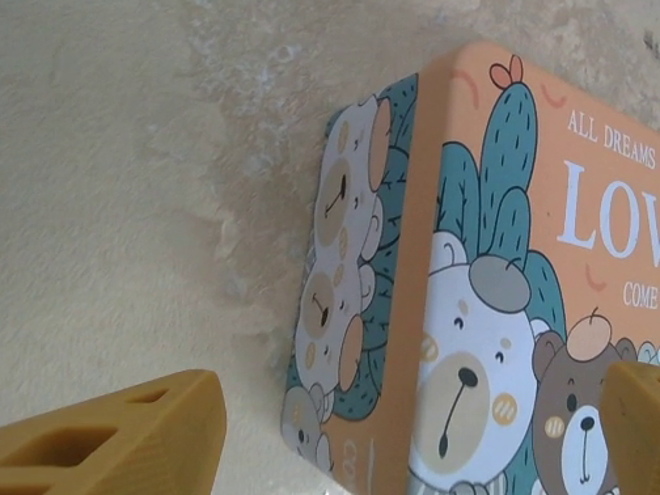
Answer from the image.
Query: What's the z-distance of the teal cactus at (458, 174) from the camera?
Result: The teal cactus at (458, 174) appears at a camera distance of 5.0 inches.
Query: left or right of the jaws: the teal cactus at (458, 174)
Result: Relative to the end effector, the teal cactus at (458, 174) falls on the right.
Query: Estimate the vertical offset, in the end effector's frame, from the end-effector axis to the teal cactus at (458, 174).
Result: Viewed through the wrist-mounted camera, the teal cactus at (458, 174) is displaced vertically from the gripper's boresight by 0.9 inches up.
